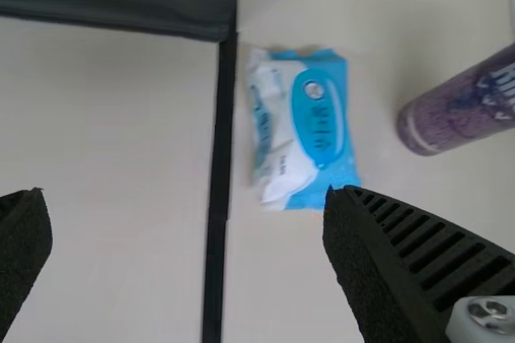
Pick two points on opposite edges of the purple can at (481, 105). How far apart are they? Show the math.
Real size ≈ 5.2 cm
Edge pixels: (462, 72), (497, 132)
Size in the image = √((497 − 462)² + (132 − 72)²) = 69 px
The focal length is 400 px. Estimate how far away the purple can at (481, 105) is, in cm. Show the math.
Distance = focal length × real size / size in the image = 400 × 5.2 / 69 = 30.1 cm
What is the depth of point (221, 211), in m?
0.346
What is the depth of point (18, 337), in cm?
30.4
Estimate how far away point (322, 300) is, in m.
0.343
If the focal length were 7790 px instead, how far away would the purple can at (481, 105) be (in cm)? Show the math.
Distance = focal length × real size / size in the image = 7790 × 5.2 / 69 = 587.1 cm
